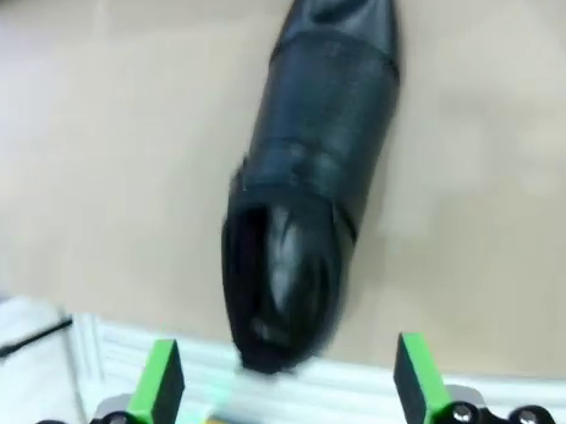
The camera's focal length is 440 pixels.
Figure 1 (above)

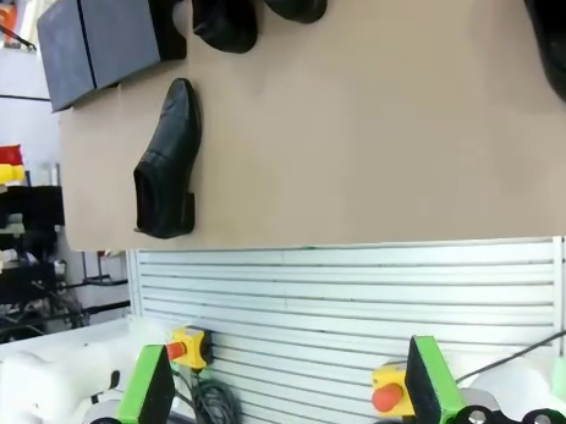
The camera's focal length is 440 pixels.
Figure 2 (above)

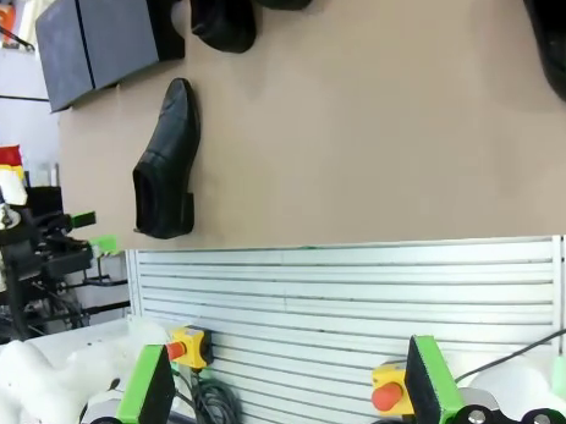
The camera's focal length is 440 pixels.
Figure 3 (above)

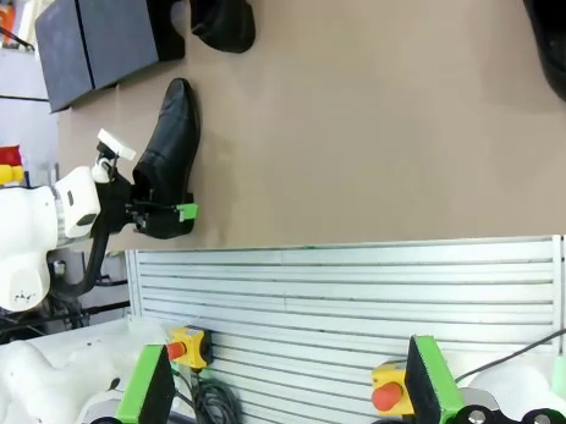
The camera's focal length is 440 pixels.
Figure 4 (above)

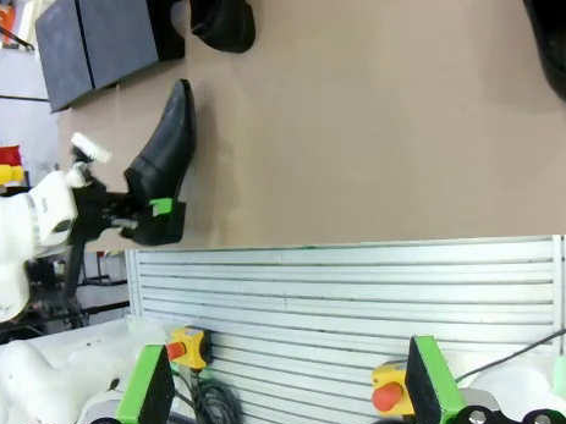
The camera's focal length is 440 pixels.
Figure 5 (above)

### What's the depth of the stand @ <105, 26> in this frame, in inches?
Close to 29.7 in.

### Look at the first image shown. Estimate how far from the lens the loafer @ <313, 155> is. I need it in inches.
Close to 8.8 in.

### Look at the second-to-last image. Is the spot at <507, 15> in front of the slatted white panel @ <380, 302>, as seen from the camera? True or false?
True.

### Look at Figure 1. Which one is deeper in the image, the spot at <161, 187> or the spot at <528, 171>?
Farther: the spot at <161, 187>

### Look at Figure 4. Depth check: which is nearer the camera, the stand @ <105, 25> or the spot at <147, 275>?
The stand @ <105, 25>, it seems.

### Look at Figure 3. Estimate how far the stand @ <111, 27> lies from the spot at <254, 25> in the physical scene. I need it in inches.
Roughly 11.9 in.

